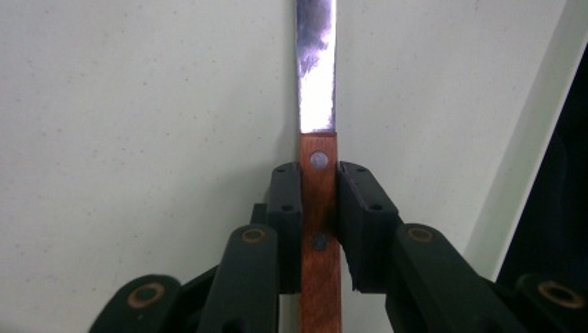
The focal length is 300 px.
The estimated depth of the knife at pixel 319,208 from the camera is 94mm.
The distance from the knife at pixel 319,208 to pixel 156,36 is 81mm.
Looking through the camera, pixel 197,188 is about 109mm away.
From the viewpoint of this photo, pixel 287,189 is 81mm away.
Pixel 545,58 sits 168mm from the camera.
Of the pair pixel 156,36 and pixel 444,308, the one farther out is pixel 156,36.
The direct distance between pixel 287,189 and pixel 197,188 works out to 44mm.
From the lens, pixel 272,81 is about 117mm away.
